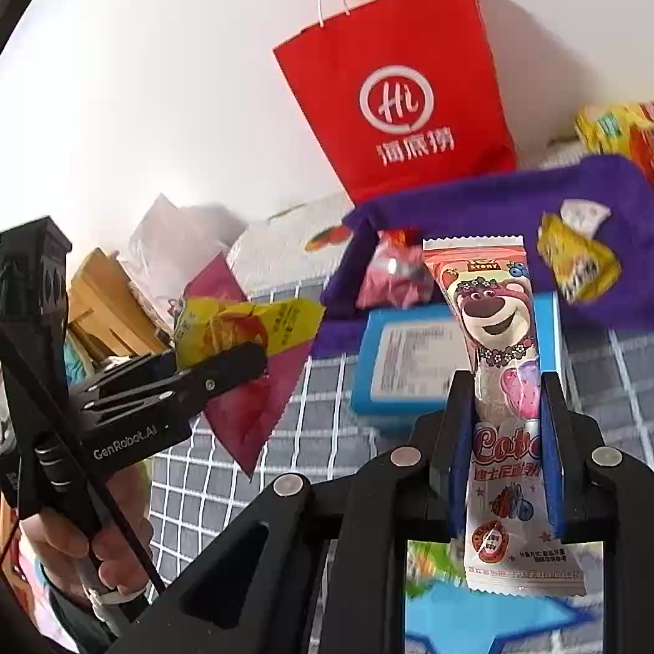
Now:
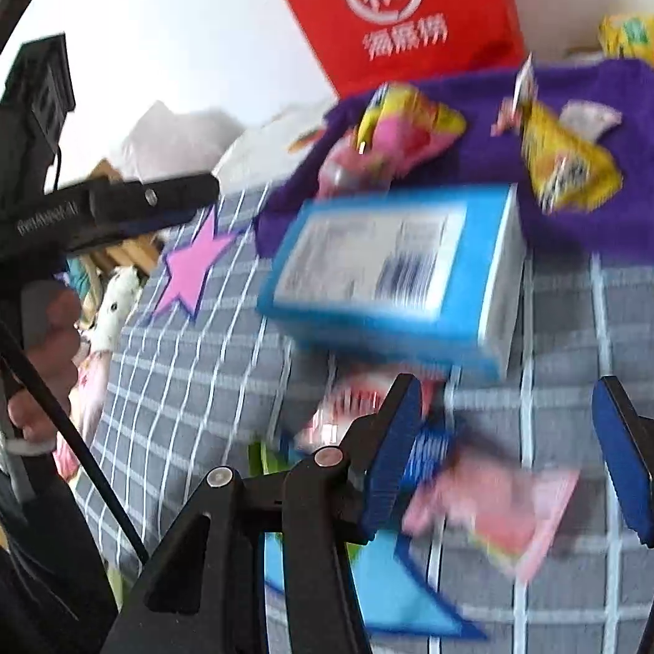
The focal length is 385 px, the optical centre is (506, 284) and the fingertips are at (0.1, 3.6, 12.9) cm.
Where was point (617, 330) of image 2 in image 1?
[638, 383]
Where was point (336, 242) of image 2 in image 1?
[420, 347]
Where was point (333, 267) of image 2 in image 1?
[424, 367]
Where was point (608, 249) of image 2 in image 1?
[620, 324]
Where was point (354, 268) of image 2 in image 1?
[445, 366]
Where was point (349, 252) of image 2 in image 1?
[435, 353]
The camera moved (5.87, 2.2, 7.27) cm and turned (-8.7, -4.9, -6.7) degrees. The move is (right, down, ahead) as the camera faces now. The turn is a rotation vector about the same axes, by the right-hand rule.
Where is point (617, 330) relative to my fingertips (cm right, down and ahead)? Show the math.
Same point in image 1: (638, 383)
Lens distortion: too large to triangulate
Depth ≈ 21.4 cm
Right of the camera ≈ 6.4 cm
Down from the camera ≈ 2.6 cm
Offset = (right, down, depth) - fingertips = (6.4, 2.6, 21.4) - (0.1, 3.6, 12.9) = (6.3, -1.0, 8.5) cm
Between the fingers? no
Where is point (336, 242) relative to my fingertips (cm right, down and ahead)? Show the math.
Same point in image 1: (420, 347)
Lens distortion: too large to triangulate
Depth ≈ 21.3 cm
Right of the camera ≈ -10.1 cm
Down from the camera ≈ -2.5 cm
Offset = (right, down, depth) - fingertips = (-10.1, -2.5, 21.3) - (0.1, 3.6, 12.9) = (-10.2, -6.1, 8.4) cm
Between the fingers? no
